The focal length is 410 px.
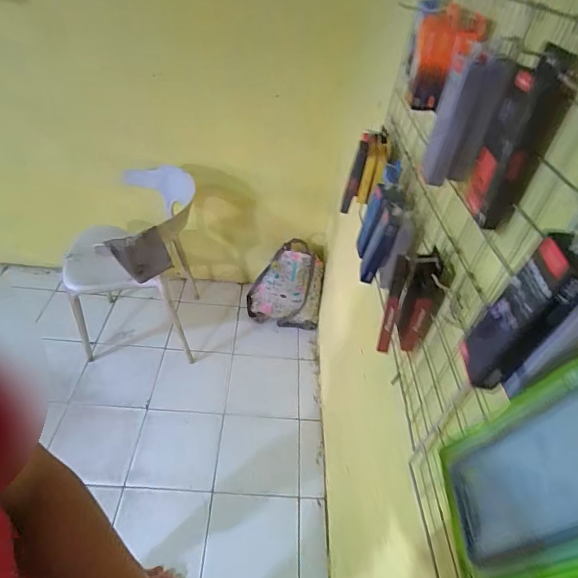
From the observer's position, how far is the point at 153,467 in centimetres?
145.2

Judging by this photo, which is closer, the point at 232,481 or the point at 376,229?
the point at 376,229

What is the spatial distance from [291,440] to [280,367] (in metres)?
0.345

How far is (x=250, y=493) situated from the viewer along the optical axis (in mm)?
1433

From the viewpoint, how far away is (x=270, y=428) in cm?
161.6

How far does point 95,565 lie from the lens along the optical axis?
1.173 feet

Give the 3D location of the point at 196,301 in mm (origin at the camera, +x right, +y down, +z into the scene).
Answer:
(-442, 61, 1974)

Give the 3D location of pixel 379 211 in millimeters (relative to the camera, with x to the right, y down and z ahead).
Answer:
(177, -151, 806)

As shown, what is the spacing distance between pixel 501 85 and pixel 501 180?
0.125 metres

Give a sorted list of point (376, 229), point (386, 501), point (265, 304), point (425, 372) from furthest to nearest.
point (265, 304)
point (386, 501)
point (376, 229)
point (425, 372)

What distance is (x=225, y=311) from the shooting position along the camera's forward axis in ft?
6.506

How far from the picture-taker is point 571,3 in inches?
16.58

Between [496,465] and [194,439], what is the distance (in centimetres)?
141.0

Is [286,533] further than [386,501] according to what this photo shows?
Yes

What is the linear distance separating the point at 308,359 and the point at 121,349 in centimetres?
80.9

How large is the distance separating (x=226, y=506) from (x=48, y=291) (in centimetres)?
136.7

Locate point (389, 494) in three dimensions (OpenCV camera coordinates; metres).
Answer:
(0.260, 0.533, 1.070)

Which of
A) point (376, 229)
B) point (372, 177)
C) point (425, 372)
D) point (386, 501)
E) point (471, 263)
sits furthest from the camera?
point (386, 501)

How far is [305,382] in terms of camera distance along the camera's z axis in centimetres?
178.6

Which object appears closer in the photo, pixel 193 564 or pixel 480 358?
pixel 480 358

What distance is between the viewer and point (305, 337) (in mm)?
1938

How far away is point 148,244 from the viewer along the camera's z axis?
4.116 ft

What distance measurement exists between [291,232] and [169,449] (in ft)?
3.510
